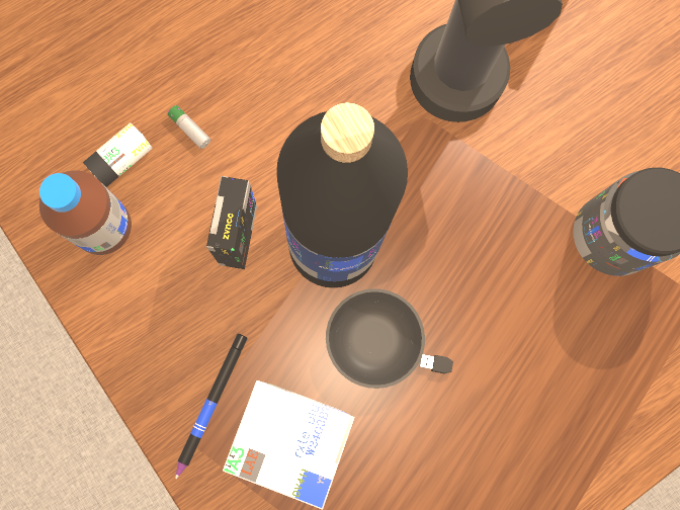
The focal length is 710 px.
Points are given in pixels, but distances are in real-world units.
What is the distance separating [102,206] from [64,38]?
0.239 metres

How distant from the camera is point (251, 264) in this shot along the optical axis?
697mm

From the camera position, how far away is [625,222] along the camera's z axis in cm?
61.3

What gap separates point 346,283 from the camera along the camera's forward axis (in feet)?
2.236

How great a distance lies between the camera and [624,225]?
0.612 metres

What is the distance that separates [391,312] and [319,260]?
0.144 m

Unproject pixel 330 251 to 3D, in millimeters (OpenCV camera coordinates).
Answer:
(-7, -3, 521)

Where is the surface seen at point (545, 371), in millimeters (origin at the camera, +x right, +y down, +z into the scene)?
(197, 112, 686)

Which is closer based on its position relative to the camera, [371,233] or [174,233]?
[371,233]

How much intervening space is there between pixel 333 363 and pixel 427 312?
10.9 centimetres

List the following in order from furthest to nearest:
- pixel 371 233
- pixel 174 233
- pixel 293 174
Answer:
1. pixel 174 233
2. pixel 371 233
3. pixel 293 174

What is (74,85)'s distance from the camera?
2.384ft

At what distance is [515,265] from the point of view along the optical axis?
2.315ft

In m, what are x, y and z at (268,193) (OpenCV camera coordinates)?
(-0.072, -0.062, 0.711)

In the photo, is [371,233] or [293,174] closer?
[293,174]

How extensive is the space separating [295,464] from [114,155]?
367 millimetres

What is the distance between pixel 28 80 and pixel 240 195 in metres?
0.291

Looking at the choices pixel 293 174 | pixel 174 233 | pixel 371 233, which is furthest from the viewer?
pixel 174 233

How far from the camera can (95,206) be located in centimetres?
60.5

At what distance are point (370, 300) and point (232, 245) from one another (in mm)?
151

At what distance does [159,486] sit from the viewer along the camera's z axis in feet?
4.041

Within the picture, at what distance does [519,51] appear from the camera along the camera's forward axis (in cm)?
75.1
